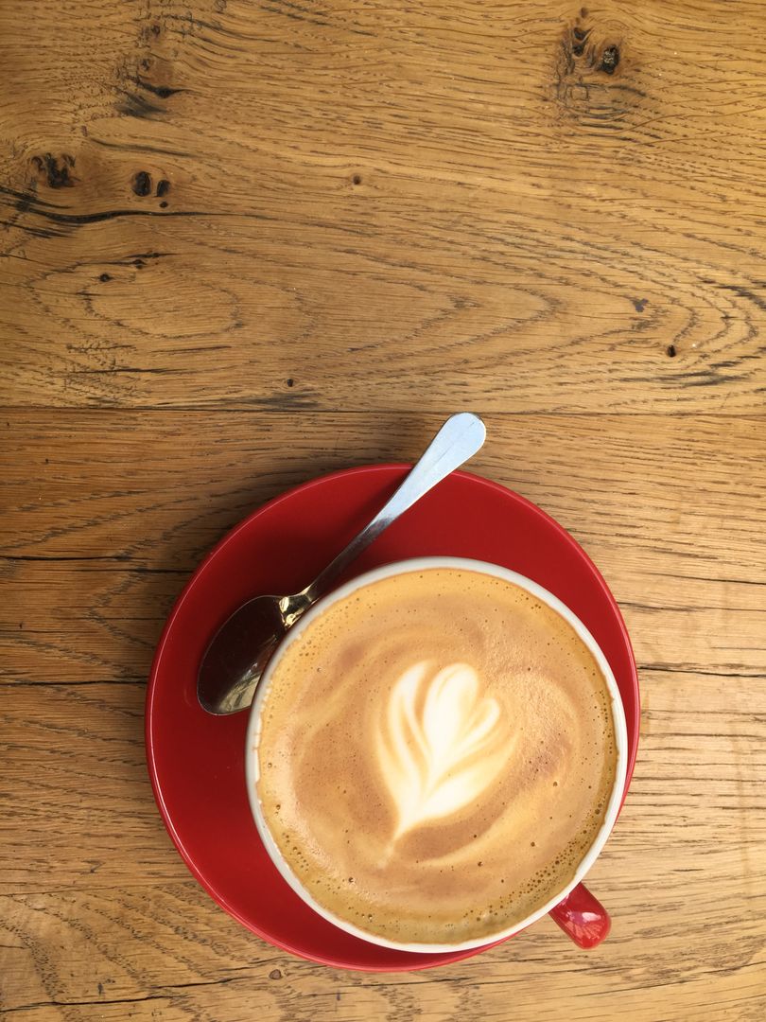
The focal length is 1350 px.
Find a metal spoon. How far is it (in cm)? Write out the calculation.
Position in the image: (283, 612)
Edge pixels: (200, 698), (479, 420)
Size in the image = sqrt((479 - 200)^2 + (698 - 420)^2) = 394 px
Actual size ≈ 11.8 cm
Depth = focal length * actual size / size in the image = 1350 * 11.8 / 394 = 40.4 cm
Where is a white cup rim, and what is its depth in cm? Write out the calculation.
Position in the image: (343, 594)
Edge pixels: (328, 919), (539, 585)
Size in the image = sqrt((539 - 328)^2 + (919 - 585)^2) = 395 px
Actual size ≈ 11.2 cm
Depth = focal length * actual size / size in the image = 1350 * 11.2 / 395 = 38.3 cm
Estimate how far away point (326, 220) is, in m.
0.436
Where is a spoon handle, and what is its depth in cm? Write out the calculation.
Position in the image: (409, 489)
Edge pixels: (305, 606), (479, 418)
Size in the image = sqrt((479 - 305)^2 + (606 - 418)^2) = 256 px
Actual size ≈ 7.7 cm
Depth = focal length * actual size / size in the image = 1350 * 7.7 / 256 = 40.6 cm
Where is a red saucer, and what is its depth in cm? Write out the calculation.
Position in the image: (289, 567)
Edge pixels: (182, 854), (481, 482)
Size in the image = sqrt((481 - 182)^2 + (854 - 482)^2) = 477 px
Actual size ≈ 14.5 cm
Depth = focal length * actual size / size in the image = 1350 * 14.5 / 477 = 41.0 cm
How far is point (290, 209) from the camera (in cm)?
43.5
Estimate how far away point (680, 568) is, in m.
0.454
